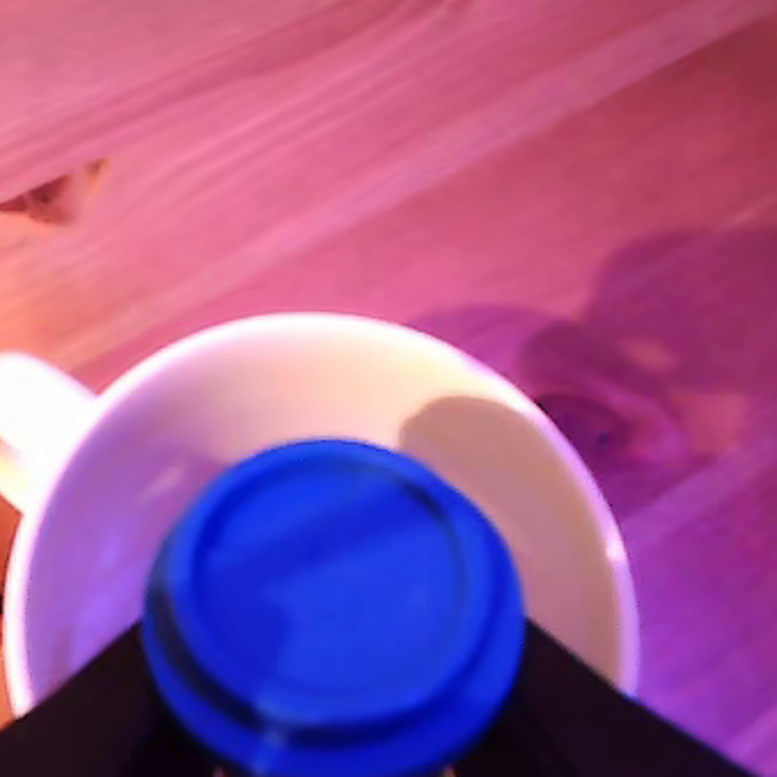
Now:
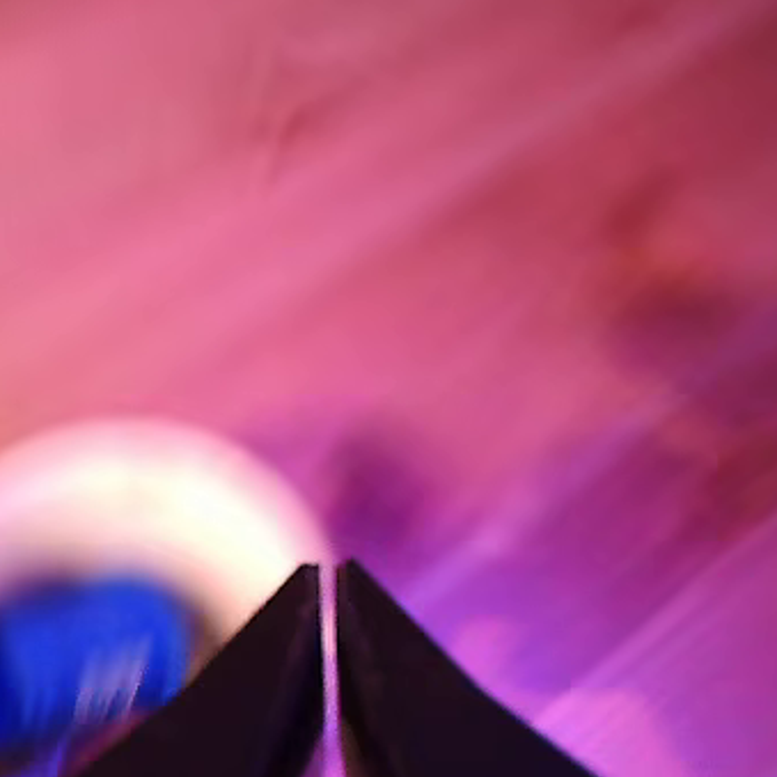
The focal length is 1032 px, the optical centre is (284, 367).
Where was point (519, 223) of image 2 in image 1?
[761, 91]
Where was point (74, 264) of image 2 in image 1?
[216, 123]
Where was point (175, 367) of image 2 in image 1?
[339, 250]
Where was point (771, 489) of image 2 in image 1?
out of view
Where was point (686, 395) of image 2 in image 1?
out of view
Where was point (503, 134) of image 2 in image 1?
out of view
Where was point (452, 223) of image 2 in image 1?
[678, 88]
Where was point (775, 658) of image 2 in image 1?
out of view
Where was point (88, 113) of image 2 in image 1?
out of view
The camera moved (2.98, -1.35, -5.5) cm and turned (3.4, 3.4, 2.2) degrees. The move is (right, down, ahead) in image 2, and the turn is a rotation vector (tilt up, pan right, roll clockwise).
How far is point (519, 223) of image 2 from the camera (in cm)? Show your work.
Same point in image 1: (761, 91)
Lens distortion: small
Corrected for the turn = (761, 91) rotated by (-3.4, -3.4, -2.2) degrees = (673, 145)
Parallax in x = 673 - 519 = 154 px
Pixels from centre = 673 - 284 = 389 px
Depth = (focal length · move right - pixels from centre · move ahead) / parallax = (1032 · 2.98 - 389 · (-5.5)) / 154 = (3075.36 - (-2139.5)) / 154 = 5214.86 / 154 = 33.9 cm
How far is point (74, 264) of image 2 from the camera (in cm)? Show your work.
Same point in image 1: (216, 123)
Lens distortion: small
Corrected for the turn = (216, 123) rotated by (-3.4, -3.4, -2.2) degrees = (147, 190)
Parallax in y = 190 - 264 = -74 px
Pixels from centre = 190 - 367 = -177 px
Depth = (focal length · move down - pixels from centre · move ahead) / parallax = (1032 · (-1.35) - (-177) · (-5.5)) / (-74) = (-1393.2 - 973.5) / (-74) = -2366.7 / (-74) = 32.0 cm
